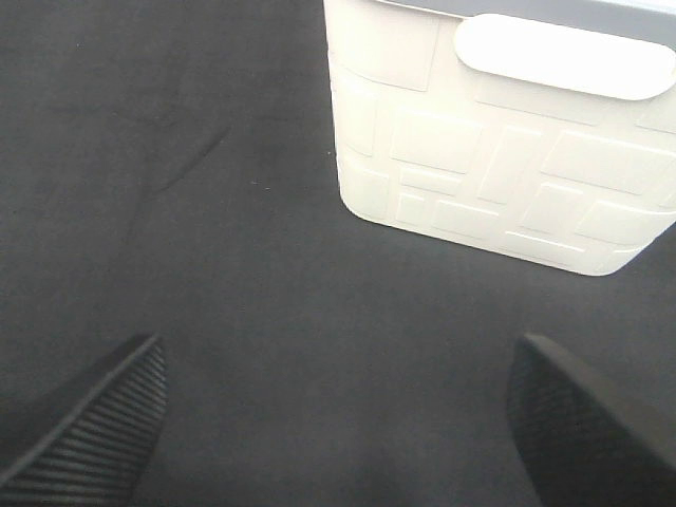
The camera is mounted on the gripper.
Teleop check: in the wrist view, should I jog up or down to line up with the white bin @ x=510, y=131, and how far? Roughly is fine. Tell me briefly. Looks like 25 millimeters up.
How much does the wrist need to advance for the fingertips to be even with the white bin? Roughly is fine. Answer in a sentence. The white bin is 169 millimeters ahead.
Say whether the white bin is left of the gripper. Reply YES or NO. NO.
